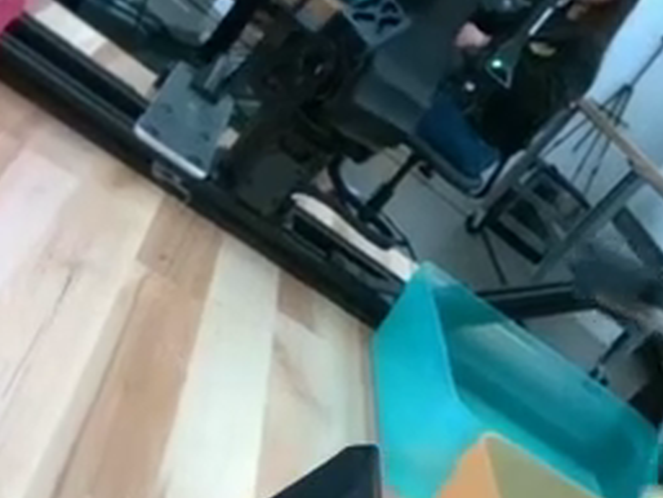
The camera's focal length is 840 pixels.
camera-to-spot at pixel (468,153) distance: 2.43 m
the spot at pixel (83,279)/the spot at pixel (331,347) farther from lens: the spot at pixel (331,347)
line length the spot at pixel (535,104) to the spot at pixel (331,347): 1.98 m
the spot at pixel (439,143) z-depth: 2.42 m
